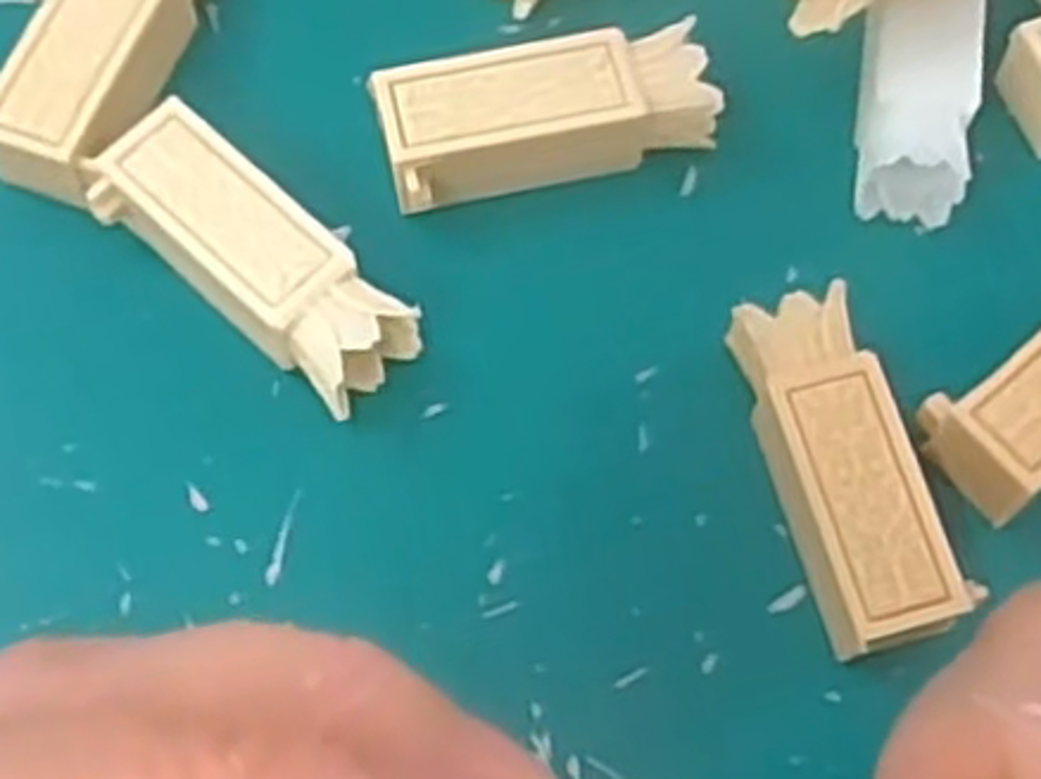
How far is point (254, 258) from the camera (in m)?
0.255
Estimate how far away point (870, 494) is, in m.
0.244
